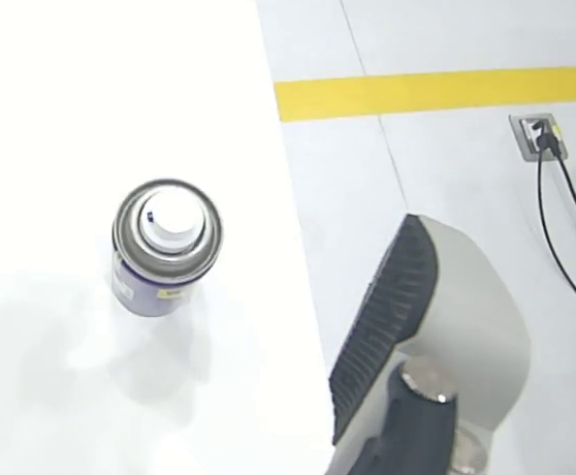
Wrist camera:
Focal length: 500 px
How much depth separates point (x=488, y=379) from point (x=523, y=48)? [meters] A rough figure will do. Format: JSON

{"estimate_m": 1.3}

Guess how far point (x=523, y=165) is from the lens. [meters] A rough figure will do. Format: JSON

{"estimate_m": 1.2}

How far does point (x=403, y=342) lie from the point of view of this shot? [meters] A rough figure will do. Format: JSON

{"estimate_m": 0.1}

Find the distance between point (x=537, y=105) and the camera. [meters] A rough figure will do. Format: JSON

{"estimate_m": 1.3}

